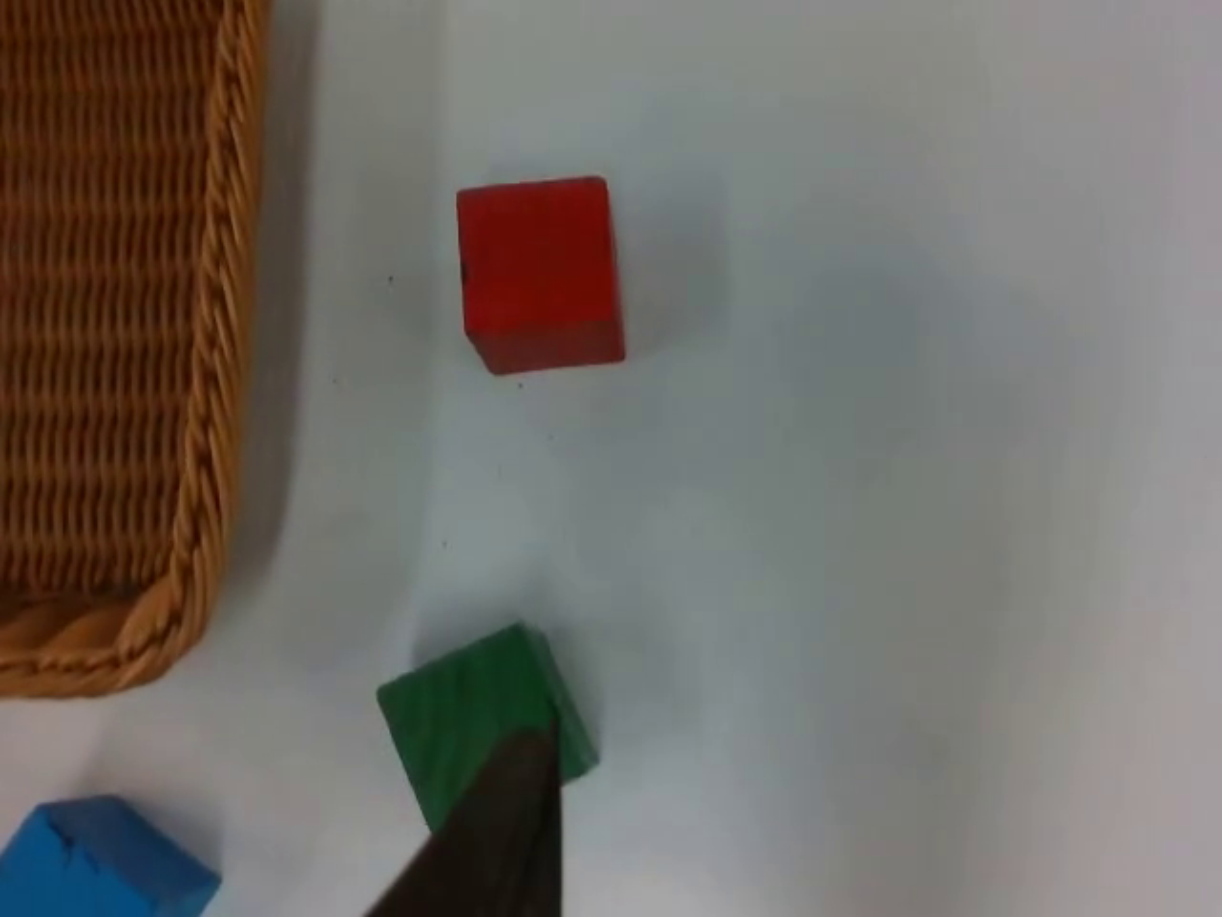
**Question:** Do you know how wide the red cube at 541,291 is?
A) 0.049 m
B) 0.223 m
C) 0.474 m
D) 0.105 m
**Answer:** A)

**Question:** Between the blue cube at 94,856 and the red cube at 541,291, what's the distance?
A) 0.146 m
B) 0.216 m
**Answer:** B)

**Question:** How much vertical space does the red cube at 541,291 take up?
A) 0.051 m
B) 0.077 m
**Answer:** A)

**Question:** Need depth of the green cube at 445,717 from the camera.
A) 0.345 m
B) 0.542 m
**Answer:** A)

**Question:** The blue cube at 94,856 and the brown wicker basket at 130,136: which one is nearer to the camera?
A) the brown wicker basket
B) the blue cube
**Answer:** B)

